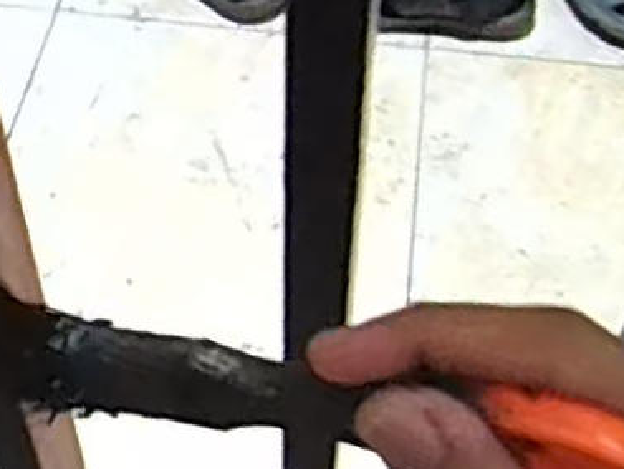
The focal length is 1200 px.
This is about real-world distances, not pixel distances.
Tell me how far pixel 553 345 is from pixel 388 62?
1088 millimetres

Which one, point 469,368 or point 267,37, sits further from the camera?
point 267,37

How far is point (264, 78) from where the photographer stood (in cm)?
124.0

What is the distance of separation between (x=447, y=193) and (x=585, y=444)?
0.965 metres

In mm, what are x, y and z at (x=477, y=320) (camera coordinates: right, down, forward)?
(31, 16, 227)

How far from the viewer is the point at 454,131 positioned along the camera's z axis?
1.223m

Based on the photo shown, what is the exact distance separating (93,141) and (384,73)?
324mm

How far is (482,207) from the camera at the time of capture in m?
1.153

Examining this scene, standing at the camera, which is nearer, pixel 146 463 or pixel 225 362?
pixel 225 362

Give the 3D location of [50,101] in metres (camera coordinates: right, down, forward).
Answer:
(-0.265, -0.135, 1.214)

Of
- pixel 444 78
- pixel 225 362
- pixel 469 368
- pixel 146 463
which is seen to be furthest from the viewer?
pixel 444 78

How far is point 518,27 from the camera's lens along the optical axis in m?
1.323

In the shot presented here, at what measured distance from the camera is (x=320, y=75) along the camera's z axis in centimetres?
127.4

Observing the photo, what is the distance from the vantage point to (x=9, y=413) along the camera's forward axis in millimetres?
363

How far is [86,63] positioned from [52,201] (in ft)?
0.612

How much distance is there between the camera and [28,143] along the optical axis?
3.866 ft

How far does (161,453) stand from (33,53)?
0.623 metres

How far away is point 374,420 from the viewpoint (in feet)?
0.705

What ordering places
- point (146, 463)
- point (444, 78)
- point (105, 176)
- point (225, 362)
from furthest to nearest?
1. point (444, 78)
2. point (105, 176)
3. point (146, 463)
4. point (225, 362)

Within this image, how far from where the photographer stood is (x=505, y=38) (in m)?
1.312

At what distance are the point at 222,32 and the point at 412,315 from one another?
1.110 meters

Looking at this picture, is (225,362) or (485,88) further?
(485,88)

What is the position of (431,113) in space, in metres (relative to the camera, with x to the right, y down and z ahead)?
(0.124, -0.126, 1.239)
